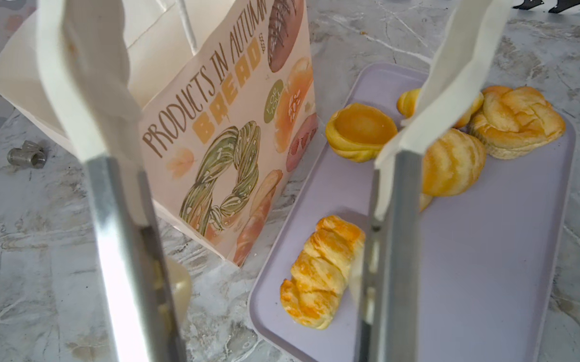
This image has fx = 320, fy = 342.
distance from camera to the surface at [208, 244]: 29 centimetres
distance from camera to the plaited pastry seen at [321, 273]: 33 centimetres
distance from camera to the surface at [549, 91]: 43 centimetres
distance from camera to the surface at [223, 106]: 22 centimetres
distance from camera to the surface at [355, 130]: 38 centimetres
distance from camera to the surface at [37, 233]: 45 centimetres
